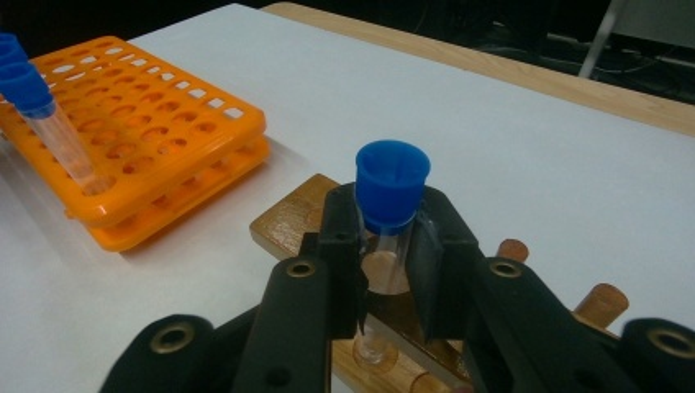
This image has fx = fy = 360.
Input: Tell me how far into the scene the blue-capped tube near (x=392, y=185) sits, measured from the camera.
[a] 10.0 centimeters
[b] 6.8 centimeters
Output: b
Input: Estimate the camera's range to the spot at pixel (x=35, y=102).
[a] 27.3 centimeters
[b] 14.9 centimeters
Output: b
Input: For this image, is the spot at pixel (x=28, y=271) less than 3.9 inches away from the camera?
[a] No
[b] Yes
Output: a
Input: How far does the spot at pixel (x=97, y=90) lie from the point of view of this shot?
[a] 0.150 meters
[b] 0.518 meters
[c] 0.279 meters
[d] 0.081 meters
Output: c
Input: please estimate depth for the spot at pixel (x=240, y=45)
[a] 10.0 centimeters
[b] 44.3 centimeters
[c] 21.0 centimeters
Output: b
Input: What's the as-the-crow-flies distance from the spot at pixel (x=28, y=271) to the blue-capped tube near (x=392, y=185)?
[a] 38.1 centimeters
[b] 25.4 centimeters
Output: b
